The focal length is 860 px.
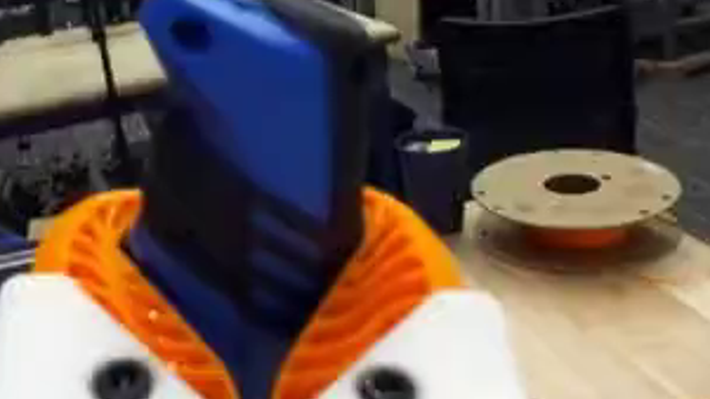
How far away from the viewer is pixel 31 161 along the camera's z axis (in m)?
2.696

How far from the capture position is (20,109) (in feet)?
7.145

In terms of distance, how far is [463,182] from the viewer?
0.993 m

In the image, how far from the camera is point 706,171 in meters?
3.175

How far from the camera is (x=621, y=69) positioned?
5.780 feet

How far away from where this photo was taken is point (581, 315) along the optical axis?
80.7 centimetres

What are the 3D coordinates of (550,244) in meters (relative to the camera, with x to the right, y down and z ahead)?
(0.197, 0.045, 0.928)

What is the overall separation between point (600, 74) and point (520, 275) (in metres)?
0.983

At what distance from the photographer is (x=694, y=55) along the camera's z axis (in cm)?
420.7

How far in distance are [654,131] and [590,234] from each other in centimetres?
283.0

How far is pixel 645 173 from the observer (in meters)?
0.962

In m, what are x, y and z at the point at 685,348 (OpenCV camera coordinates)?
(0.264, 0.119, 0.754)

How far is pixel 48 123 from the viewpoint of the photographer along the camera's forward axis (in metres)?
2.214

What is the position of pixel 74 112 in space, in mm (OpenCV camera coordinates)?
(-755, -234, 2239)
